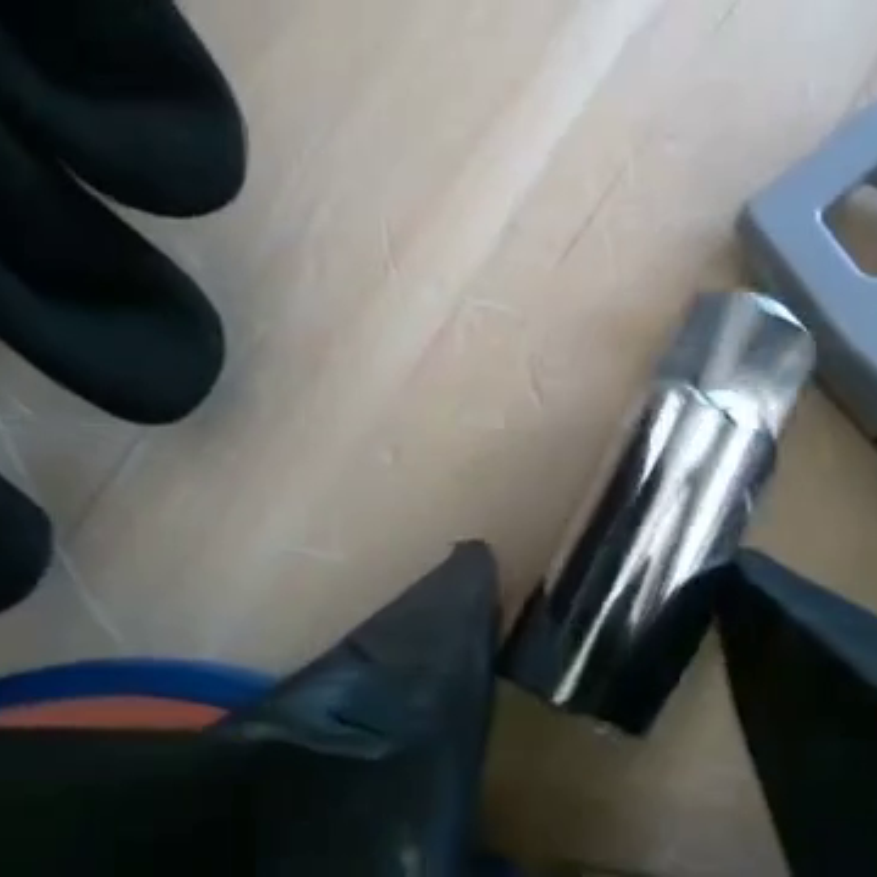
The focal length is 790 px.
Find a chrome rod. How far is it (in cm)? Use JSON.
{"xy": [663, 527], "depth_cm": 9.5}
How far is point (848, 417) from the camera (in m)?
0.111
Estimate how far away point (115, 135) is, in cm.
7.9
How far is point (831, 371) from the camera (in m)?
0.108
